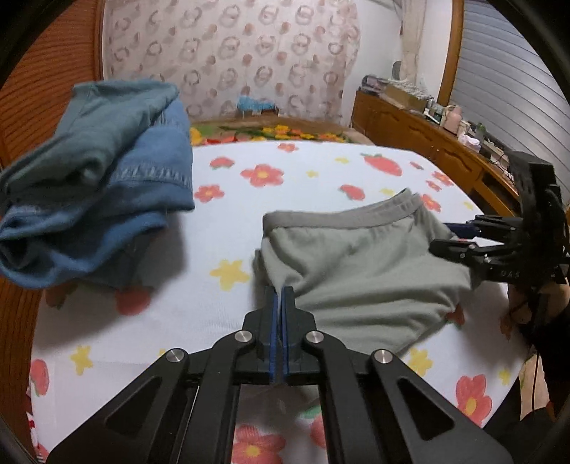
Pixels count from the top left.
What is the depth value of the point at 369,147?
39.8 cm, roughly.
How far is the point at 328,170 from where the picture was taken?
Estimated at 30.1 cm.
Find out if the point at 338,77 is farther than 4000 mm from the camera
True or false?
False.
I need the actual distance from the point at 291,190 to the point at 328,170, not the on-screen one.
I get 8.5 cm.
